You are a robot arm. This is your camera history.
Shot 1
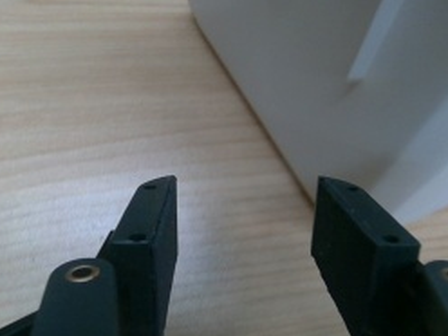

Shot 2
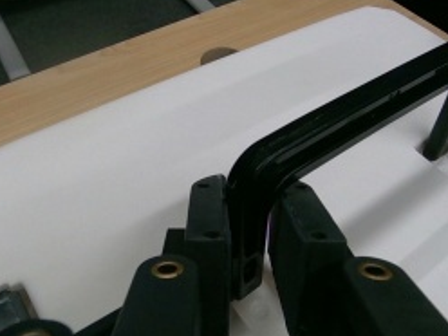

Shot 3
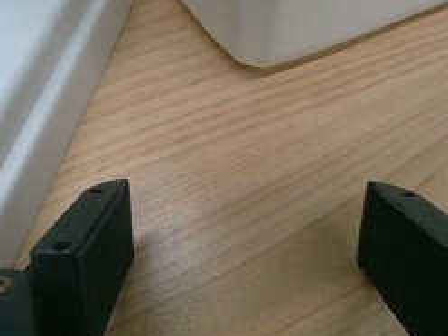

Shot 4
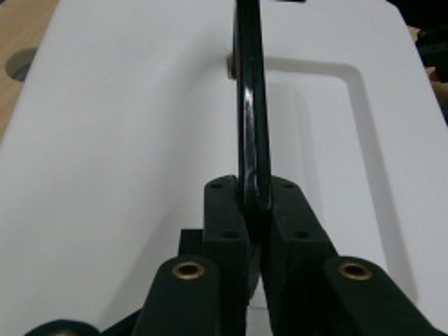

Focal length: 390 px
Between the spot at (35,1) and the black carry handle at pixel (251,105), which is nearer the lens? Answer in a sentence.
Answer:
Depth-wise, of the black carry handle at pixel (251,105) and the spot at (35,1), the nearer is the black carry handle at pixel (251,105).
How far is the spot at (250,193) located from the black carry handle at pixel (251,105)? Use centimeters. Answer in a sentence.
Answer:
From the spot at (250,193) to the black carry handle at pixel (251,105) it is 2.4 cm.
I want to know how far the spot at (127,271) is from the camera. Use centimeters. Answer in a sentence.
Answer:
The estimated depth of the spot at (127,271) from the camera is 11.5 cm.
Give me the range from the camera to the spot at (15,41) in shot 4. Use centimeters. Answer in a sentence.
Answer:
The z-distance from the camera to the spot at (15,41) in shot 4 is 39.4 cm.
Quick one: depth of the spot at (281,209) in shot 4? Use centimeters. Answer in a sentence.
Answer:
Measured from the camera, the spot at (281,209) in shot 4 is 9.0 cm away.
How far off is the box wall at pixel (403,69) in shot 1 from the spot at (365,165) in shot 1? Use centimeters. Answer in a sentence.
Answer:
The spot at (365,165) in shot 1 and the box wall at pixel (403,69) in shot 1 sit about 3.1 cm from each other.
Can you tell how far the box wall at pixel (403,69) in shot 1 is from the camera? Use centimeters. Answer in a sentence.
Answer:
The picture puts the box wall at pixel (403,69) in shot 1 at a depth of 8.5 cm.
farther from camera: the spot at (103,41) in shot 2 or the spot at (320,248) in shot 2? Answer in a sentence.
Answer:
In terms of distance to the camera, between the spot at (103,41) in shot 2 and the spot at (320,248) in shot 2 the larger belongs to the spot at (103,41) in shot 2.
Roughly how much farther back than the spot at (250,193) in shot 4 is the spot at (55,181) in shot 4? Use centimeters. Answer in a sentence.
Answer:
The difference in camera distance, the spot at (55,181) in shot 4 minus the spot at (250,193) in shot 4, is 4.6 cm.
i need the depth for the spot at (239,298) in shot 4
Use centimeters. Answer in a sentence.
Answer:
The range from the camera to the spot at (239,298) in shot 4 is 7.6 cm.
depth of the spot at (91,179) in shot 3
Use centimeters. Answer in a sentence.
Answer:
Measured from the camera, the spot at (91,179) in shot 3 is 11.9 cm away.
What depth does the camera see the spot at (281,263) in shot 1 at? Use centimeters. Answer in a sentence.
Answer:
The range from the camera to the spot at (281,263) in shot 1 is 15.0 cm.
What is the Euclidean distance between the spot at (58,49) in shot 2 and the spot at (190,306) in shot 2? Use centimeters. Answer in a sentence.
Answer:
The segment joining the spot at (58,49) in shot 2 and the spot at (190,306) in shot 2 has a length of 149.5 cm.
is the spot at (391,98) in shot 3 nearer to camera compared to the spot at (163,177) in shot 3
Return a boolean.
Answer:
False
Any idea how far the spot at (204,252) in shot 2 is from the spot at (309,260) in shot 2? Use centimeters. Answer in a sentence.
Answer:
Measured in 3D, the distance from the spot at (204,252) in shot 2 to the spot at (309,260) in shot 2 is 2.1 cm.
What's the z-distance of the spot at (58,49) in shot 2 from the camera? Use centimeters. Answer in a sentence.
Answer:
In camera coordinates, the spot at (58,49) in shot 2 has a depth of 137.1 cm.
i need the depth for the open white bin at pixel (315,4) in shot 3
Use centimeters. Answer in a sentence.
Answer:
From where the picture was taken, the open white bin at pixel (315,4) in shot 3 is about 12.1 cm away.
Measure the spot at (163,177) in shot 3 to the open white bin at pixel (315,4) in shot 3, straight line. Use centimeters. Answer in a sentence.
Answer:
The direct distance between the spot at (163,177) in shot 3 and the open white bin at pixel (315,4) in shot 3 works out to 6.9 cm.
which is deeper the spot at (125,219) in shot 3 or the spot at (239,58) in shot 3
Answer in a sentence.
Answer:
Of the spot at (125,219) in shot 3 and the spot at (239,58) in shot 3, the more remote from the camera is the spot at (239,58) in shot 3.
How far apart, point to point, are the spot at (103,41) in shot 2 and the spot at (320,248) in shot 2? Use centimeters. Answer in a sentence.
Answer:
The 3D distance between the spot at (103,41) in shot 2 and the spot at (320,248) in shot 2 comes to 149.3 cm.
